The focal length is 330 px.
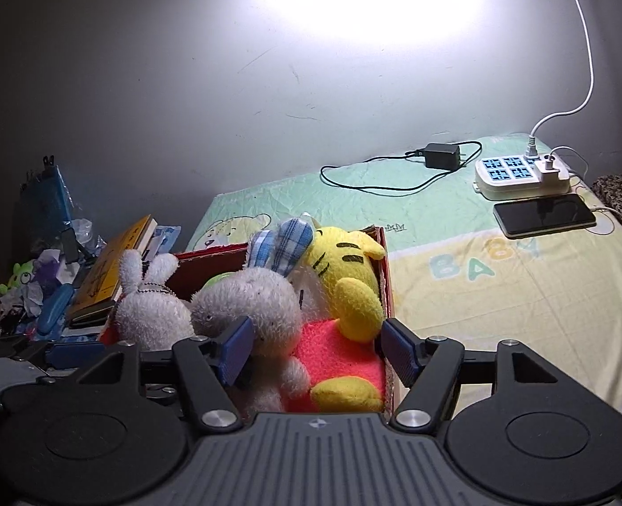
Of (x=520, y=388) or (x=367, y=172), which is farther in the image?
(x=367, y=172)

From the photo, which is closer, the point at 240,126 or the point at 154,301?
the point at 154,301

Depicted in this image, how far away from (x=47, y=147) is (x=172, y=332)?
0.825 m

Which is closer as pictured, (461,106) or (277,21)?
(277,21)

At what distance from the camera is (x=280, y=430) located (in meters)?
0.055

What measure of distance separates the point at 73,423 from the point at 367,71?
0.669 metres

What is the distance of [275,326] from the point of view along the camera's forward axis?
206 millimetres

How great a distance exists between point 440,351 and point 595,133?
905mm

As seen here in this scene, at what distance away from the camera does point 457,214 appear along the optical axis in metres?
0.482

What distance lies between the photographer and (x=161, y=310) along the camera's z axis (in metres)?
0.267

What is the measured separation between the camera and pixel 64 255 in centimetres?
70.4

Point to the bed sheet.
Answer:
(516, 308)

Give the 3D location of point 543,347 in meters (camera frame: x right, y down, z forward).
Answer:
(0.246, 0.104, 0.280)

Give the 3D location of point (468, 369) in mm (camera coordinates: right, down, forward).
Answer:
(45, 34, 84)

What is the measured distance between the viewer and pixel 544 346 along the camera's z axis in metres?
0.281

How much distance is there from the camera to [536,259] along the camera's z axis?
0.366m

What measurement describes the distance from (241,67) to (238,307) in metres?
0.556

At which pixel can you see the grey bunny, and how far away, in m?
(251, 300), 0.205 m

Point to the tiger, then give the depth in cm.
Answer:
[348,273], 23.7 cm

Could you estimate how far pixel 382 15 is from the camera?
0.493 metres
